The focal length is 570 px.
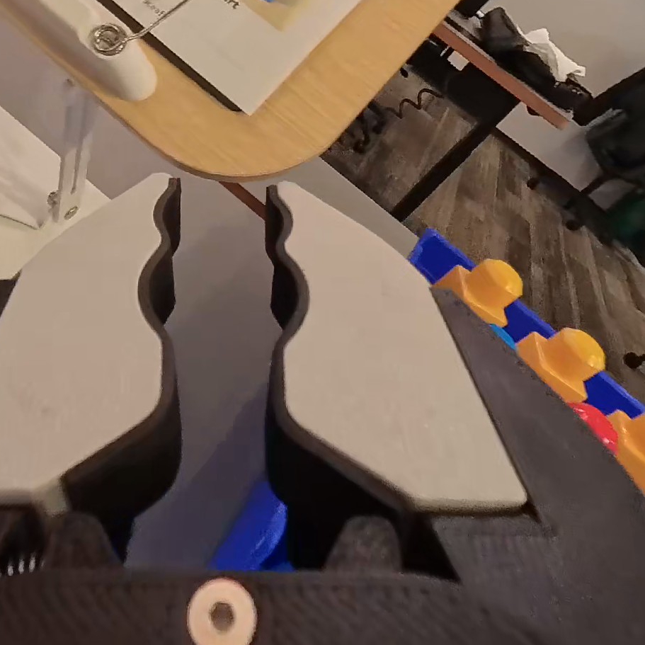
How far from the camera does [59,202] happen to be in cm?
29.5

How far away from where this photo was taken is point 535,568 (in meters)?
0.068

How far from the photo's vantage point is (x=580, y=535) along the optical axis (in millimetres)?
72

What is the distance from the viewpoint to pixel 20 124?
1.176 ft

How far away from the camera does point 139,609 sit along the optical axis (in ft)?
0.178

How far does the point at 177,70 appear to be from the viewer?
0.190 m
